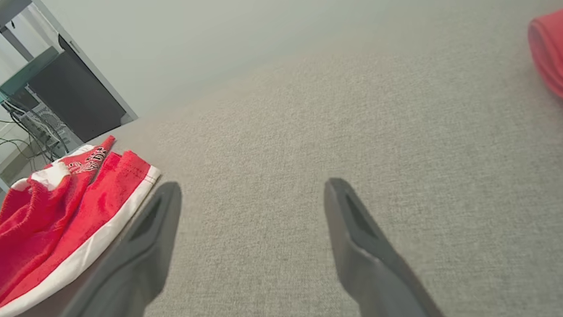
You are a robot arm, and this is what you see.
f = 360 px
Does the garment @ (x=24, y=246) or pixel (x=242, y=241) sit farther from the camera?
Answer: I'd go with the garment @ (x=24, y=246).
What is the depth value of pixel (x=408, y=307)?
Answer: 6.9cm.
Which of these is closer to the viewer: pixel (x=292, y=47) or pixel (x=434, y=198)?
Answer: Should be pixel (x=434, y=198).
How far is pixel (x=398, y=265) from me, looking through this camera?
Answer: The depth is 7.8cm.
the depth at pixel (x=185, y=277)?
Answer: The depth is 23.7cm.
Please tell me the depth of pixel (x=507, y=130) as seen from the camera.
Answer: Somewhere near 20.6cm.
